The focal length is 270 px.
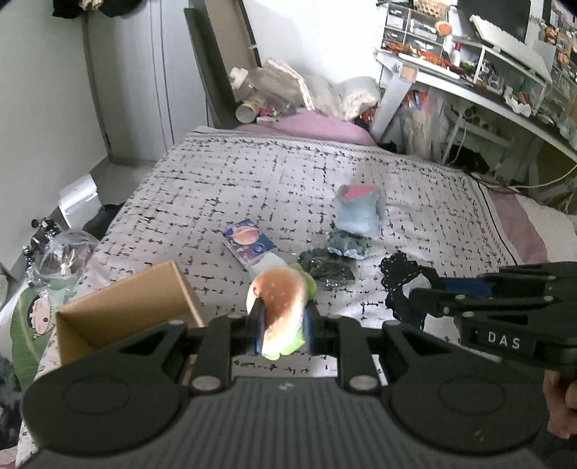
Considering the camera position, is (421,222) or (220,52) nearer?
(421,222)

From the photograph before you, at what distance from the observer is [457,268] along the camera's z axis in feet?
1.190

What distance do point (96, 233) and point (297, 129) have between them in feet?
2.984

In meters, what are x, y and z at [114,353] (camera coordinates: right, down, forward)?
(-0.052, 0.034, 0.064)

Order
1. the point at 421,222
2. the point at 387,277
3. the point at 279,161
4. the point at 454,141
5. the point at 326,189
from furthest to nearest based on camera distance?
the point at 454,141 > the point at 279,161 > the point at 326,189 > the point at 421,222 > the point at 387,277

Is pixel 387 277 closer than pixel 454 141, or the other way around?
pixel 387 277

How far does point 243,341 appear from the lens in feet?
0.315

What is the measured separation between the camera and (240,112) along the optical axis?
74.5 centimetres

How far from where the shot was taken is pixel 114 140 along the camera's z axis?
1.255 metres

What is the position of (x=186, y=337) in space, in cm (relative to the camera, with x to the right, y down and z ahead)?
(-3.6, 3.5, 8.7)

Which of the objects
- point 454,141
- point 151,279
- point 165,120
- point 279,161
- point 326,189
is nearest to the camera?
point 151,279

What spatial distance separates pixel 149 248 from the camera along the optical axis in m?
0.371

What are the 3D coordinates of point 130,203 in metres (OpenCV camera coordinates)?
(-0.284, -0.069, 0.431)

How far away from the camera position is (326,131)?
65.6cm

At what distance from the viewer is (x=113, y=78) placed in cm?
96.9

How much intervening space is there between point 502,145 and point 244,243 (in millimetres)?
1086

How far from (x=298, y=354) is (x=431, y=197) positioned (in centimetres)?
41.4

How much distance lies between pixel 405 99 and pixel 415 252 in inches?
28.77

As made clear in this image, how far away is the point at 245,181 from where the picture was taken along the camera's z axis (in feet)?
1.601

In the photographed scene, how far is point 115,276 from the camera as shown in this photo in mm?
332

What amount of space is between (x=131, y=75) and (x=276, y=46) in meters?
0.728

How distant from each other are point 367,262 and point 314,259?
9.0 centimetres

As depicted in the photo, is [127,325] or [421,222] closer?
[127,325]
